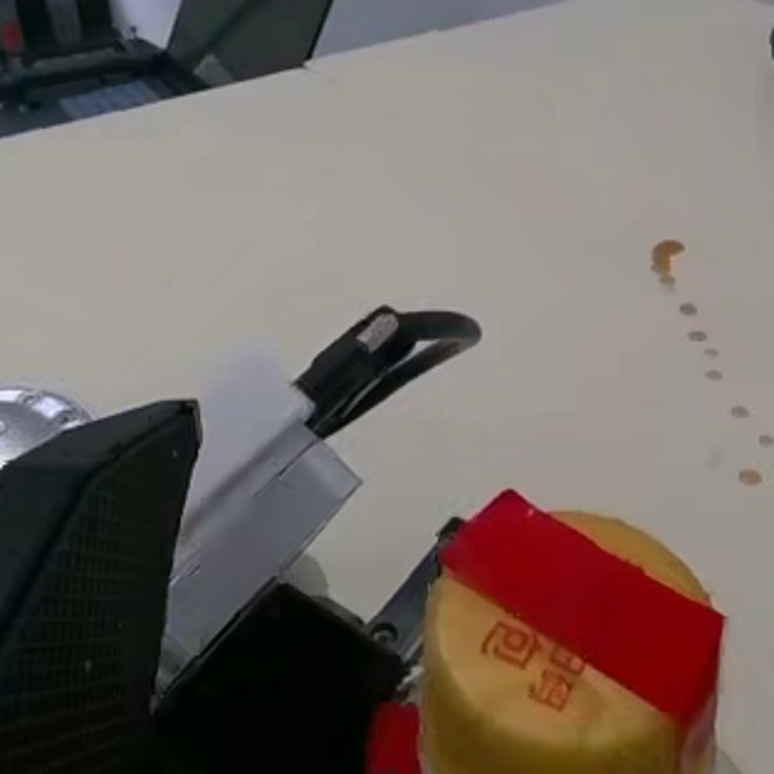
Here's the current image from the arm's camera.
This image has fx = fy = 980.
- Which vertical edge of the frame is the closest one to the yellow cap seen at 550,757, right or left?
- right
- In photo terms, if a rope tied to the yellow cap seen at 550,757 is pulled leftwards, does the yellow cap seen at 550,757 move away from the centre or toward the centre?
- toward the centre
